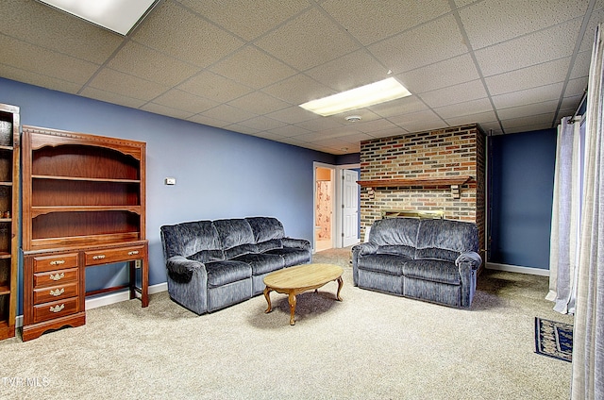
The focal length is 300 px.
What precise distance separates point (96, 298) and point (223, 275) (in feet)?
5.12

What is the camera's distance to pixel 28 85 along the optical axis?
303 cm

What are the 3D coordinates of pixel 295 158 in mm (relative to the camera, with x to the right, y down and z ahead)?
(-132, -886, 6387)

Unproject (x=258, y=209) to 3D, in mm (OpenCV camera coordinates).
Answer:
(-823, 186, 5547)

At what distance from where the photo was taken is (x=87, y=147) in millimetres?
3508

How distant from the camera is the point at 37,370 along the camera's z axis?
223cm

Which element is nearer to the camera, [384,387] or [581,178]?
[384,387]

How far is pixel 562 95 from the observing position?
325 centimetres

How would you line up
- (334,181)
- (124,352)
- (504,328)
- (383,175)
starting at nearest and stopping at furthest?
1. (124,352)
2. (504,328)
3. (383,175)
4. (334,181)

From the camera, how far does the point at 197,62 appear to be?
2510 mm

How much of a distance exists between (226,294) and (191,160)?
2130 mm

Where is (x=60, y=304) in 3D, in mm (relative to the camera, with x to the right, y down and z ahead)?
(-2337, 1011, 2867)

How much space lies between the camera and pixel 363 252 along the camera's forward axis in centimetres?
427

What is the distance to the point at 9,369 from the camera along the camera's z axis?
7.33 feet

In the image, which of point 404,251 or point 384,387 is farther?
point 404,251

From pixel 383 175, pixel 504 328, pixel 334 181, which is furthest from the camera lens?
pixel 334 181

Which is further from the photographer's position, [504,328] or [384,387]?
[504,328]

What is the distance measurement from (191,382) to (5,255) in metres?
2.15

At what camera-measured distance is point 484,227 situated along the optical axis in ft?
17.8

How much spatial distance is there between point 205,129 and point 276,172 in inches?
66.8

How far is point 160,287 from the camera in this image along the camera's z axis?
13.6ft

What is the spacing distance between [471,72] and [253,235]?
354 cm

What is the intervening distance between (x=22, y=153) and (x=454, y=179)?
5392mm
